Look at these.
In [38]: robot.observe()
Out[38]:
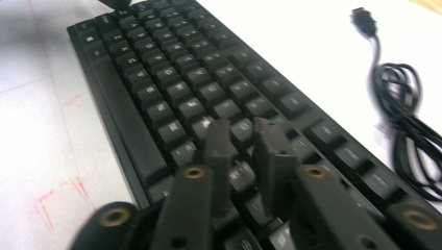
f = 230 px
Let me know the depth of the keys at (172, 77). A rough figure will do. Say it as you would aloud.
one hundred sixty-seven millimetres
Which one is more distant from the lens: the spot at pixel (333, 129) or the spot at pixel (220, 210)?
the spot at pixel (333, 129)
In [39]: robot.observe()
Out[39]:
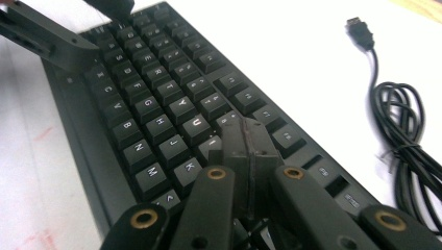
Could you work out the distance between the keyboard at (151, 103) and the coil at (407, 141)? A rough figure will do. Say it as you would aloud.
one hundred seventy-two millimetres
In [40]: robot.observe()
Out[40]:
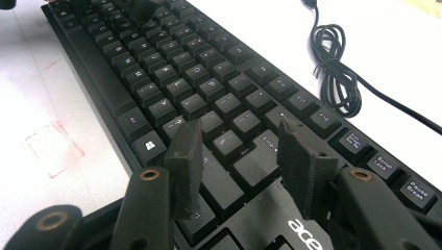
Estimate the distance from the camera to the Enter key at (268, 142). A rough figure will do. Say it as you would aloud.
one hundred thirty-five millimetres
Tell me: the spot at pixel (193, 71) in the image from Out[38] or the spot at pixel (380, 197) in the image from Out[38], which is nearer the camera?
the spot at pixel (380, 197) in the image from Out[38]
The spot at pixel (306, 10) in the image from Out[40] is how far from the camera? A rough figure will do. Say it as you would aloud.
two hundred sixty-seven millimetres
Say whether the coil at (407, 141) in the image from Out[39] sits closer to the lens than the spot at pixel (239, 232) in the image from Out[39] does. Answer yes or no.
no
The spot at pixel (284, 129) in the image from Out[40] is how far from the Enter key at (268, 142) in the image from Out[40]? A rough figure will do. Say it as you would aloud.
forty-four millimetres
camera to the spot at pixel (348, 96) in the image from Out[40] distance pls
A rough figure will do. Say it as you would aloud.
one hundred sixty-one millimetres
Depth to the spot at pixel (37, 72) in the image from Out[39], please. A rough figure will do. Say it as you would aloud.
two hundred one millimetres
